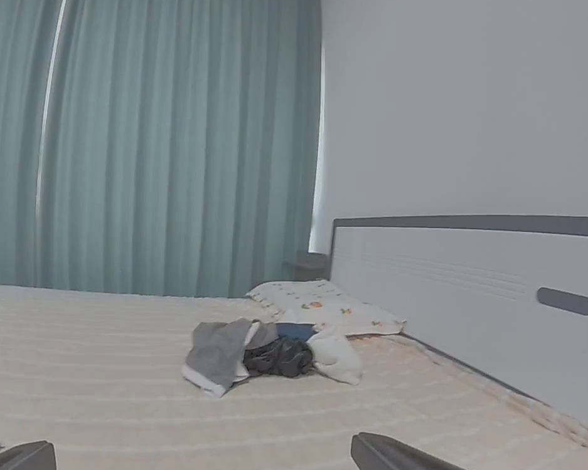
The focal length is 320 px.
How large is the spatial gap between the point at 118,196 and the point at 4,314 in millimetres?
1026

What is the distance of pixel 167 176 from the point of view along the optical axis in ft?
5.950

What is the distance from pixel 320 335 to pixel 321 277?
109.7 centimetres

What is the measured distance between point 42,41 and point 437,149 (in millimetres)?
2207

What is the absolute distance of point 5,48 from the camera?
4.538 ft

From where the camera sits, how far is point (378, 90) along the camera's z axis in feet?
5.195

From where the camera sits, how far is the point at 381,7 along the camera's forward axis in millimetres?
1525

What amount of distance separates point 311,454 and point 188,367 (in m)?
0.347

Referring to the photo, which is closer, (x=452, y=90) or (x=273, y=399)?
(x=273, y=399)

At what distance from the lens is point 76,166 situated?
160.5 cm

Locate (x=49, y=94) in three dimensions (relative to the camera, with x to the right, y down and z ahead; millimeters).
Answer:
(-1358, -894, 1499)

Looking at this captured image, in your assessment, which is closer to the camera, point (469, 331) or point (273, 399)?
point (273, 399)

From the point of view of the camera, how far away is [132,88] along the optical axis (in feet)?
5.636

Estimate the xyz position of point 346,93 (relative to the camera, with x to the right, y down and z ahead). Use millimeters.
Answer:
(321, -800, 1868)

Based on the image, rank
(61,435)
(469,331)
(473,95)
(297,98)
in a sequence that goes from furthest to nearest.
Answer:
(297,98) → (473,95) → (469,331) → (61,435)

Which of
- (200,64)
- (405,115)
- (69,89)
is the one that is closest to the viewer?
(405,115)

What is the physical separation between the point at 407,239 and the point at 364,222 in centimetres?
32.1

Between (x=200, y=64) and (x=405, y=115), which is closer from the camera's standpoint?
(x=405, y=115)

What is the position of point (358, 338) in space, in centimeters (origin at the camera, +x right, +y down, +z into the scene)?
(24.2, 36.4, 117.2)

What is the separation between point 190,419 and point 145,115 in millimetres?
1773

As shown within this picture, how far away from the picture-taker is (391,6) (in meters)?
1.449

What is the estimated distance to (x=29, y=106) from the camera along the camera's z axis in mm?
1470

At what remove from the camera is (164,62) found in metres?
1.788
